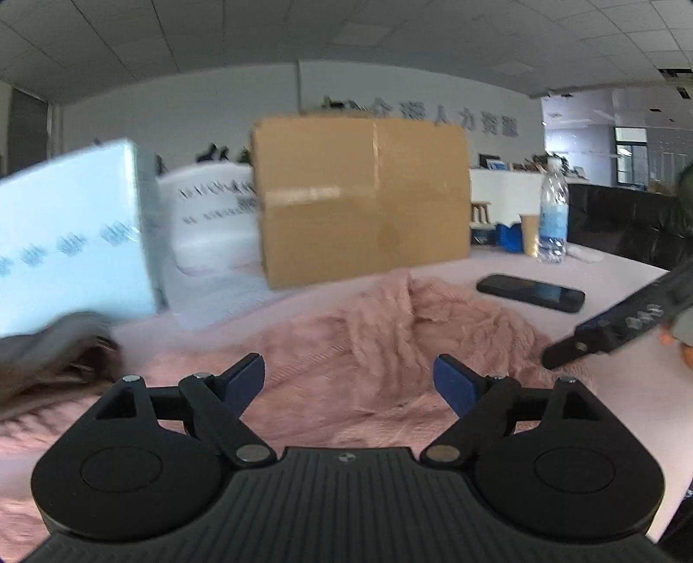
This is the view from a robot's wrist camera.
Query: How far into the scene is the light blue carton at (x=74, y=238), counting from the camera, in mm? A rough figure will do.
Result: 368
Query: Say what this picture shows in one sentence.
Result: A black two-fingered gripper is in front of a pink fuzzy cloth on a table, with boxes and a few everyday items around it in an indoor room.
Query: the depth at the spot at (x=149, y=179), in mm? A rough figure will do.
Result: 483
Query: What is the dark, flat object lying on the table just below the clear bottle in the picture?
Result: A smartphone
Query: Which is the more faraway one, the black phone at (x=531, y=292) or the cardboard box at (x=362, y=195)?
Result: cardboard box
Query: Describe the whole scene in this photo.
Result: A black gripper reaches over a pale table where a crumpled pink fuzzy cloth is spread out. Boxes, a phone, a bottle and a cup are also on the table, and another dark gripper-like device comes in from the right. Behind the table is an office-like room with large Chinese characters on a white wall.
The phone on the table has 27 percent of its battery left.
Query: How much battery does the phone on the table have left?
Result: 27 percent
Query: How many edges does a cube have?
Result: 12 edges
